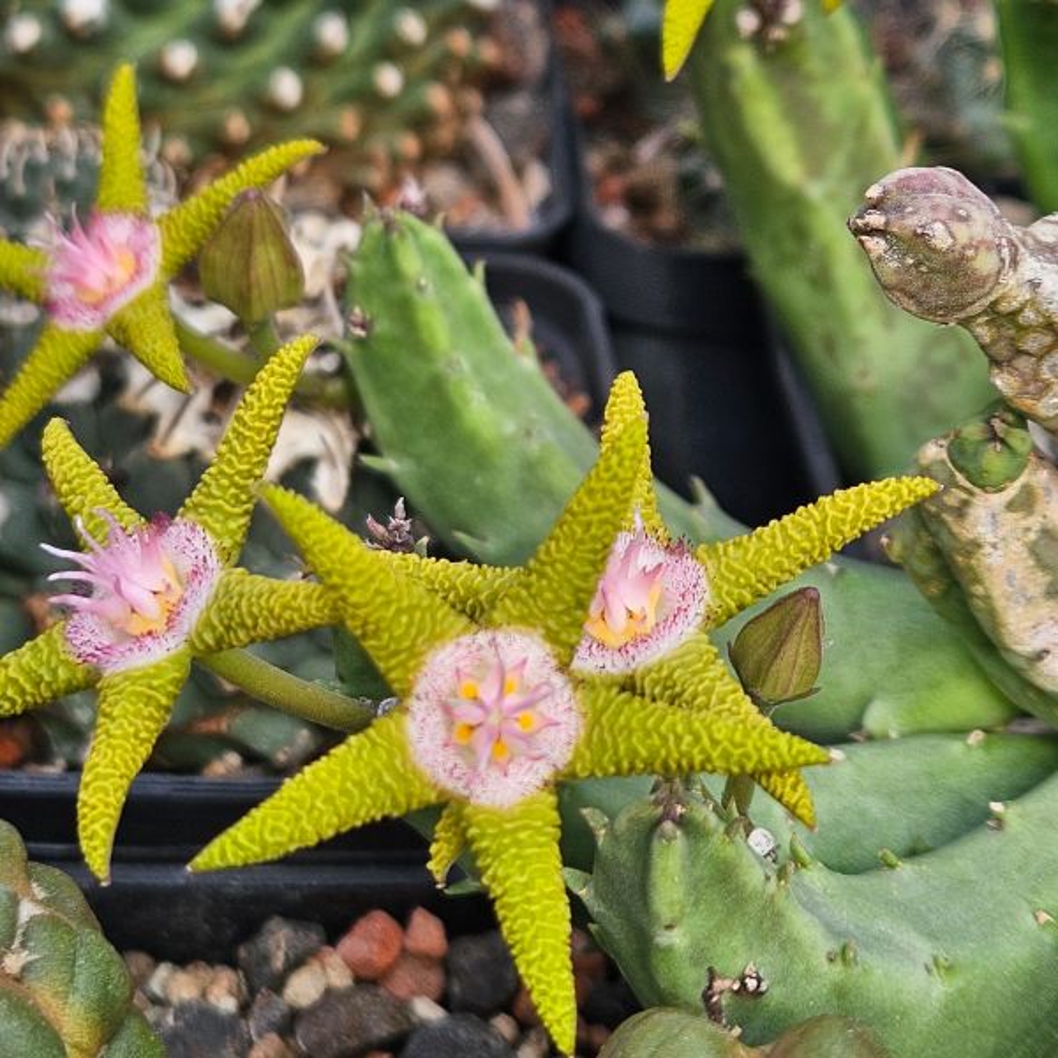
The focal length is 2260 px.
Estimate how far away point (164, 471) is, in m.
0.26
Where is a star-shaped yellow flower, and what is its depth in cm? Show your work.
Pixel: (498, 718)
Endpoints: (223, 866), (640, 417)
Size in the image = √((640 - 223)² + (866 - 417)²) = 613 px
Physical size ≈ 5.2 cm
Depth = focal length · physical size / size in the image = 2260 · 5.2 / 613 = 19.2 cm
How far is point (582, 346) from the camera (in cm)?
33.2
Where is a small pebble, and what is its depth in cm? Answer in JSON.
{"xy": [277, 951], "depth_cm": 24.9}
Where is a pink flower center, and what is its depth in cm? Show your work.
Pixel: (492, 716)
Endpoints: (471, 801), (514, 630)
Size in the image = √((514 - 471)² + (801 - 630)²) = 176 px
Physical size ≈ 1.5 cm
Depth = focal length · physical size / size in the image = 2260 · 1.5 / 176 = 19.3 cm
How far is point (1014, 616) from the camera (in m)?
0.22
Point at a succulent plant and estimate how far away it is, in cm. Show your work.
Pixel: (536, 462)
Endpoints: (346, 304), (1002, 722)
Size in the image = √((1002 - 346)² + (722 - 304)²) = 778 px
Physical size ≈ 8.6 cm
Depth = focal length · physical size / size in the image = 2260 · 8.6 / 778 = 25.0 cm
